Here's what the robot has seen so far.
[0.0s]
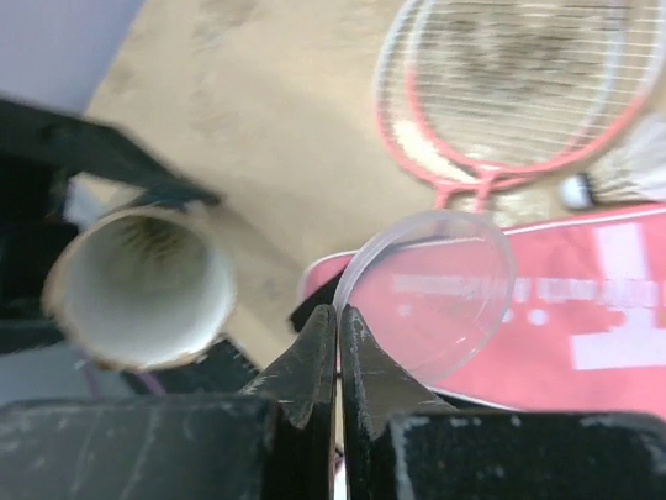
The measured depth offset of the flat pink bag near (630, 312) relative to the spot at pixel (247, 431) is 30 cm.
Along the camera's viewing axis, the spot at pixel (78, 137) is 21 cm out.
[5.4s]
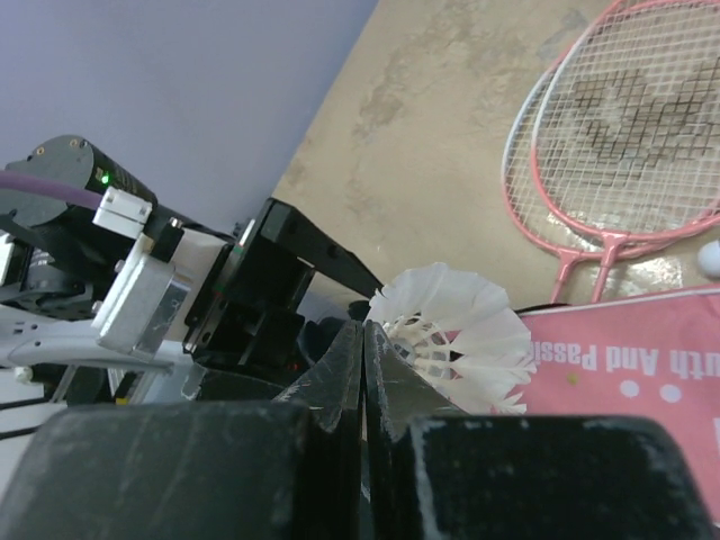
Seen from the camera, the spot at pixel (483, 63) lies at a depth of 51 cm.
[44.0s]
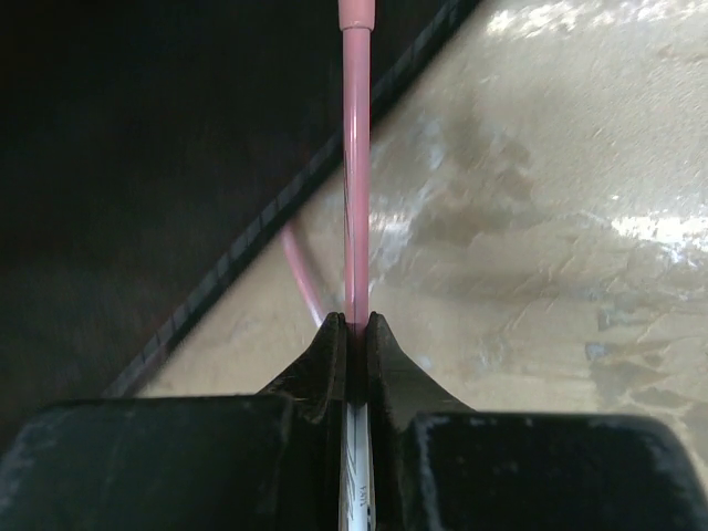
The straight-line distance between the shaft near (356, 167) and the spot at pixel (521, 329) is 12 cm.
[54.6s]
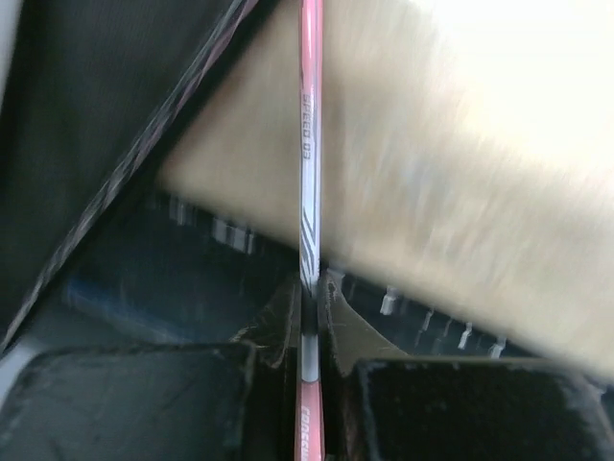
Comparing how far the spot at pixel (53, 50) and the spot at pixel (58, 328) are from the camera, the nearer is the spot at pixel (53, 50).
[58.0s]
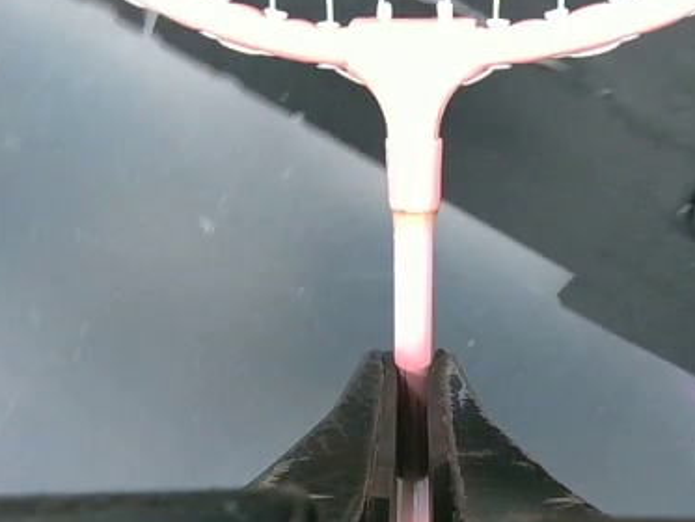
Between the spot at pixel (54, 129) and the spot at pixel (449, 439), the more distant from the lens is the spot at pixel (54, 129).
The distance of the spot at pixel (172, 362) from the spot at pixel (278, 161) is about 9 cm.
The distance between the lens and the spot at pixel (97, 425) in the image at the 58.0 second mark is 29 cm.
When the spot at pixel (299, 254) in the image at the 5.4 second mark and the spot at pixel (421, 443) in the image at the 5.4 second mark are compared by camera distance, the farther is the spot at pixel (299, 254) in the image at the 5.4 second mark.
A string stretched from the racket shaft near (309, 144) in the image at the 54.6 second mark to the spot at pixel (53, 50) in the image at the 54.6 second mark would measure 10 cm.
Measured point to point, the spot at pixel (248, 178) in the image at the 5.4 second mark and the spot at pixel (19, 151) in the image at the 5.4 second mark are 31 cm apart.
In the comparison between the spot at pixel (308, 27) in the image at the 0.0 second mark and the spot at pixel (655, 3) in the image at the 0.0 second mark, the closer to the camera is the spot at pixel (655, 3) in the image at the 0.0 second mark.
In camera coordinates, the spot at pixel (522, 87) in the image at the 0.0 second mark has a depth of 40 cm.
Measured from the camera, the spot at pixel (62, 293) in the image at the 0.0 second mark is 18 cm away.
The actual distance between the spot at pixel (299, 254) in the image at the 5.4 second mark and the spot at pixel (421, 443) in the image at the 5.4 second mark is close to 22 cm.
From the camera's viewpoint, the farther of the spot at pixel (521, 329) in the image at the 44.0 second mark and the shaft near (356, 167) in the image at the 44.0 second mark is the spot at pixel (521, 329) in the image at the 44.0 second mark.
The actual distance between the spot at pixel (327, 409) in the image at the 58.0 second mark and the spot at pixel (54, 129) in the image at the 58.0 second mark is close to 13 cm.
